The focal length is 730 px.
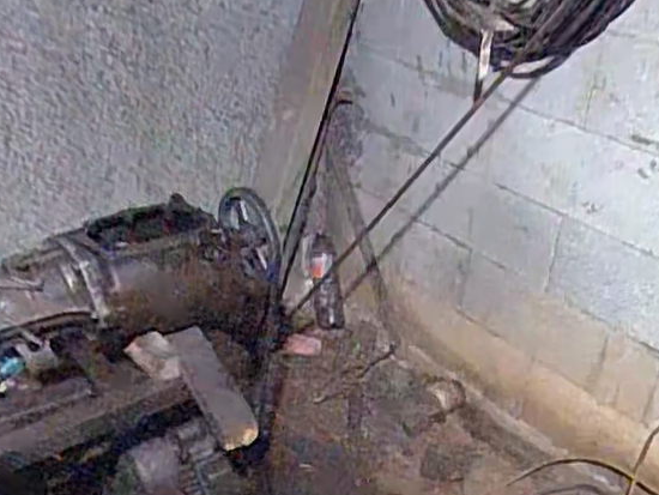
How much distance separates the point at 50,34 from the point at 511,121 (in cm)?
105.7

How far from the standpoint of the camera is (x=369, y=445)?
1.912m

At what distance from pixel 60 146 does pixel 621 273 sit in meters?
1.361

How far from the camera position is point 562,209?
64.07 inches

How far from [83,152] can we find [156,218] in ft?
2.548

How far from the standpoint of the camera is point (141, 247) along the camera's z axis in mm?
1177

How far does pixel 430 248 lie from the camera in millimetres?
2011

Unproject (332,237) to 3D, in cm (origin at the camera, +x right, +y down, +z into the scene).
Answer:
(1.9, -1.9, 225.4)

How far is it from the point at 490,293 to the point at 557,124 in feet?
1.695

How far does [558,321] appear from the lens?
170.2cm

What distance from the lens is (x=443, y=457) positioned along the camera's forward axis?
185.6 centimetres

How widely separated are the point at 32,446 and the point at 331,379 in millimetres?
1042

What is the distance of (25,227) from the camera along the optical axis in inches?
75.08

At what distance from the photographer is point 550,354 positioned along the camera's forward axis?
1.740 metres

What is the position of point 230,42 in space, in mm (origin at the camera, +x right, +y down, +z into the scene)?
(-248, -529, 2063)

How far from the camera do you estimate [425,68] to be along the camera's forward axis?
1855 mm

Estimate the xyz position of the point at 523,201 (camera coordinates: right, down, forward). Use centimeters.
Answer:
(46.1, -10.2, 170.9)
